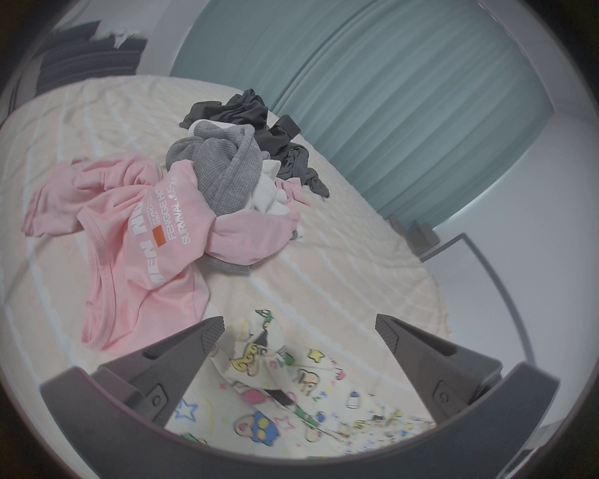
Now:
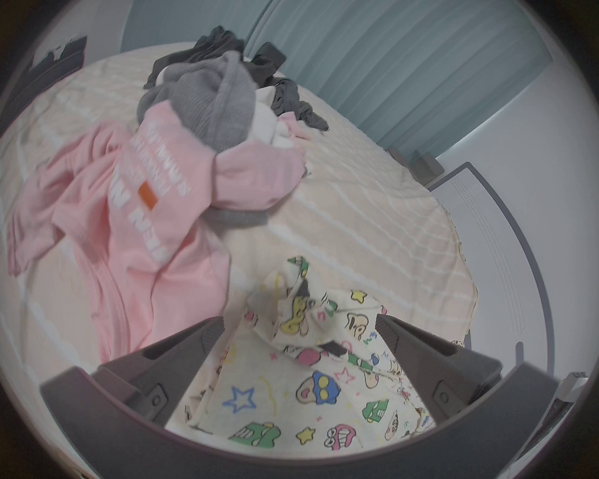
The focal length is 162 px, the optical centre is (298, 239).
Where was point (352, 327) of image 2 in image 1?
[301, 382]
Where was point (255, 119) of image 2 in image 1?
[256, 188]
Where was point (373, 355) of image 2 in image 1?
[320, 412]
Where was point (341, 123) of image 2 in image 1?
[345, 190]
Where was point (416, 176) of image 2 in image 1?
[412, 245]
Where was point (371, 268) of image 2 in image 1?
[339, 332]
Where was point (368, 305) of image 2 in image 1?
[323, 366]
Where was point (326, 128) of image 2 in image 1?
[327, 195]
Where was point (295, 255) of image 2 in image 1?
[263, 308]
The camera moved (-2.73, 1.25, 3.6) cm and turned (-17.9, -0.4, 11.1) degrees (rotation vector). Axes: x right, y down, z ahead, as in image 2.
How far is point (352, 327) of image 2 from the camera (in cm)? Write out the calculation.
In image 1: (301, 382)
Lens distortion: too large to triangulate
Depth ≈ 15.9 cm
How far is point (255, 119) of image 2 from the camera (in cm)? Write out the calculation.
In image 1: (256, 188)
Lens distortion: too large to triangulate
Depth ≈ 16.0 cm
